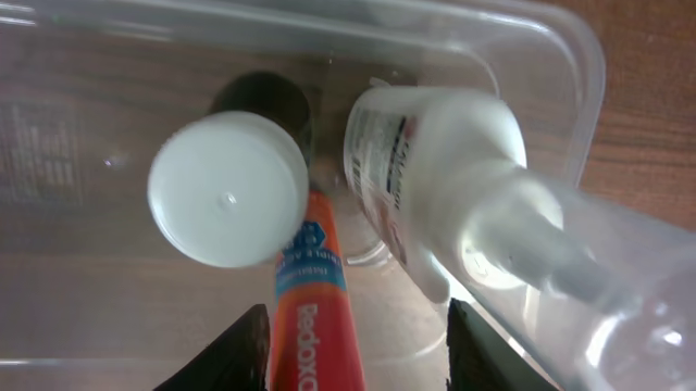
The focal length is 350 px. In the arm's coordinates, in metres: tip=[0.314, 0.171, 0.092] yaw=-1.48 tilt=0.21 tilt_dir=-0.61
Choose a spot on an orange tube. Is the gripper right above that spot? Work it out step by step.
Orange tube: at (317, 310)
Going straight down, the gripper lands at: (344, 323)
Offset right in the image ≈ -0.007 m
Offset up in the image ≈ 0.003 m
Image right, in the arm's axes = (cos(yaw), sin(yaw)) = (cos(-1.48), sin(-1.48)) = (0.091, -0.996)
Image up, in the arm's axes = (-sin(yaw), cos(yaw)) = (0.996, 0.091)
Move = offset right · image right + offset up · image up = -0.007 · (0.091, -0.996) + 0.003 · (0.996, 0.091) = (0.002, 0.007) m
Goal = tip + move = (0.314, 0.171) + (0.002, 0.007) = (0.316, 0.178) m
Distance to move = √(0.002² + 0.007²) = 0.007 m
Lined up (within 0.02 m)? 0.007 < 0.02, so yes
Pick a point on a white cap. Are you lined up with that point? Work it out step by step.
White cap: at (230, 201)
Going straight down, the gripper lands at: (344, 323)
Offset right in the image ≈ -0.024 m
Offset up in the image ≈ 0.039 m
Image right, in the arm's axes = (cos(yaw), sin(yaw)) = (cos(-1.48), sin(-1.48)) = (0.091, -0.996)
Image up, in the arm's axes = (-sin(yaw), cos(yaw)) = (0.996, 0.091)
Move = offset right · image right + offset up · image up = -0.024 · (0.091, -0.996) + 0.039 · (0.996, 0.091) = (0.037, 0.027) m
Goal = tip + move = (0.314, 0.171) + (0.037, 0.027) = (0.351, 0.198) m
Distance to move = √(0.037² + 0.027²) = 0.046 m
Lined up (within 0.02 m)? 0.046 ≥ 0.02, so no
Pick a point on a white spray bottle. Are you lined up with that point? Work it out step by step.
White spray bottle: at (457, 185)
Going straight down, the gripper lands at: (344, 323)
Offset right in the image ≈ 0.025 m
Offset up in the image ≈ 0.040 m
Image right, in the arm's axes = (cos(yaw), sin(yaw)) = (cos(-1.48), sin(-1.48)) = (0.091, -0.996)
Image up, in the arm's axes = (-sin(yaw), cos(yaw)) = (0.996, 0.091)
Move = offset right · image right + offset up · image up = 0.025 · (0.091, -0.996) + 0.040 · (0.996, 0.091) = (0.042, -0.021) m
Goal = tip + move = (0.314, 0.171) + (0.042, -0.021) = (0.356, 0.150) m
Distance to move = √(0.042² + (-0.021)²) = 0.047 m
Lined up (within 0.02 m)? 0.047 ≥ 0.02, so no
